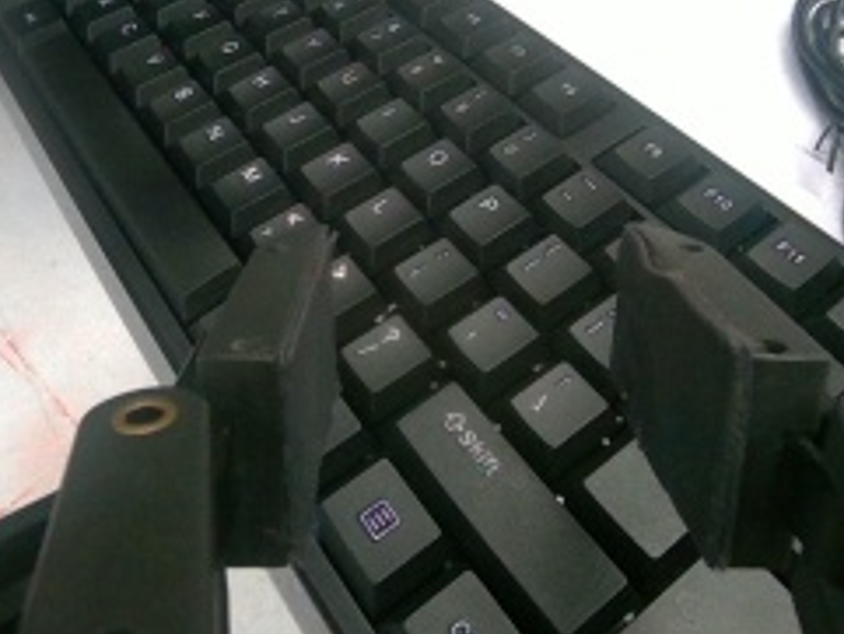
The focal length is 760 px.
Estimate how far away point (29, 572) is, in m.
0.06
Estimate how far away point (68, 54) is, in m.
0.22
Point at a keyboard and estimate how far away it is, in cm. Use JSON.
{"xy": [267, 78], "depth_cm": 20.0}
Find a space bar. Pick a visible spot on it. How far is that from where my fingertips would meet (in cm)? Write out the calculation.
Where the fingertips would meet: pixel (468, 288), depth ≈ 11.2 cm
Space bar: pixel (190, 260), depth ≈ 16.7 cm
Forward = object depth - fingertip depth = 16.7 - 11.2 = 5.5 cm
Right of the fingertips ≈ -5.7 cm
Down from the fingertips ≈ -0.3 cm
Straight-line distance = √(forward² + right² + down²) = √(5.5² + (-5.7)² + (-0.3)²) = 7.9 cm
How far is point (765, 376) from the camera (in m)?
0.07
